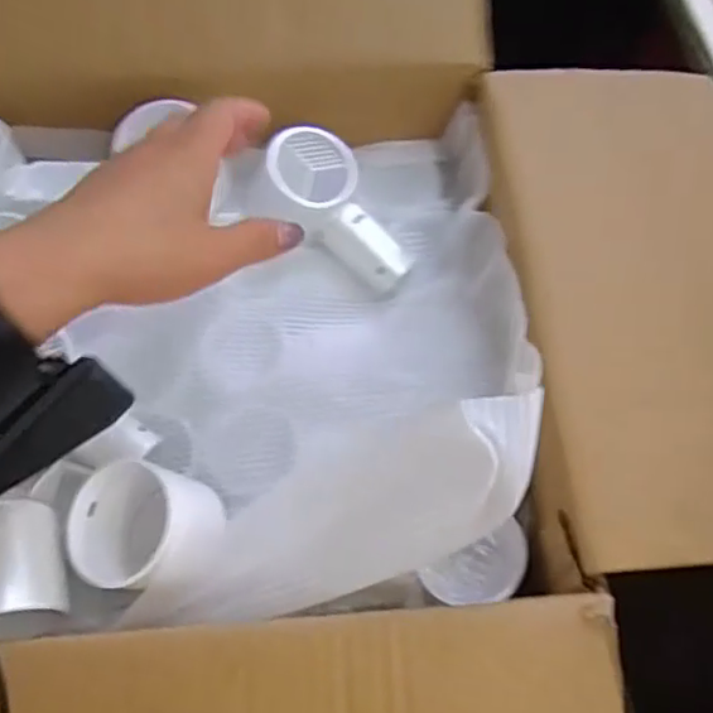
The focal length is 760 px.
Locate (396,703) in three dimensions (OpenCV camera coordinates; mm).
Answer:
(17, 148, 326)

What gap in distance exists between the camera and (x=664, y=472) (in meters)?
0.372

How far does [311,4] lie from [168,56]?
9.7 centimetres

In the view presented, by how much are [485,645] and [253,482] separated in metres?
0.148

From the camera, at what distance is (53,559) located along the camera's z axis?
0.365 metres

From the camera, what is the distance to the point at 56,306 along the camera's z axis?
11.34 inches

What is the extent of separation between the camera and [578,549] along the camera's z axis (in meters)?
0.355

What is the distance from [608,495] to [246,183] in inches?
11.50

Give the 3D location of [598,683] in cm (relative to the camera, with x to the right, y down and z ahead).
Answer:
(10.3, 13.9, 32.6)

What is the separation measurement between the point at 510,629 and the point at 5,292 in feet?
0.809

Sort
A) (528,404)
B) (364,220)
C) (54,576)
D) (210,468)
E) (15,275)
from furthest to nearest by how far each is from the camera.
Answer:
(364,220)
(210,468)
(54,576)
(528,404)
(15,275)

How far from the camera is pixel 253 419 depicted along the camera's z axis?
0.437 m

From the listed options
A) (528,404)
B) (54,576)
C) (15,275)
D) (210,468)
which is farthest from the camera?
(210,468)

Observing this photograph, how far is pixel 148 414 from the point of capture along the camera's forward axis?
430 millimetres

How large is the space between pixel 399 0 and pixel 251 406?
0.901ft

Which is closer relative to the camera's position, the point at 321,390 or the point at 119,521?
the point at 119,521

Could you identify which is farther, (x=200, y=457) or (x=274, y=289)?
(x=274, y=289)

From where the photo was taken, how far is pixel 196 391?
447 mm

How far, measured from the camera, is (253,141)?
1.615 ft

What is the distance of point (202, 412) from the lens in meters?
0.440

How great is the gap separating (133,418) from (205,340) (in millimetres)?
68

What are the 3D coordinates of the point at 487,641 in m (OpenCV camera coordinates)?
(0.057, 0.123, 0.332)

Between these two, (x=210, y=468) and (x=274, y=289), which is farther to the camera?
(x=274, y=289)
